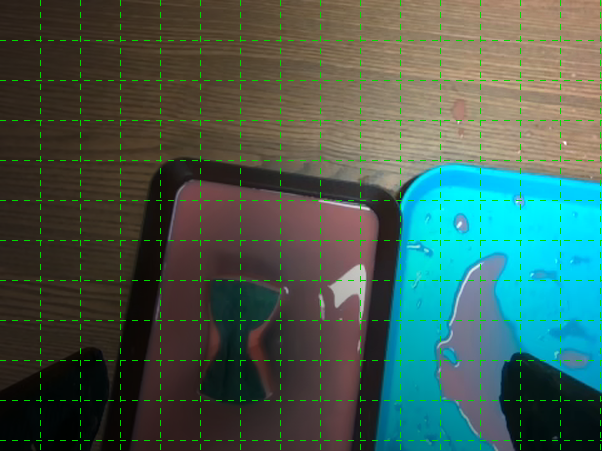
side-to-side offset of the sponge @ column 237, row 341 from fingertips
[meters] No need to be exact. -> Left by 0.05m.
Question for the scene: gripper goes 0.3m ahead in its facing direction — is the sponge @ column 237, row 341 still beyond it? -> No.
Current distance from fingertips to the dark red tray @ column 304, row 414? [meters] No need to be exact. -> 0.25m.
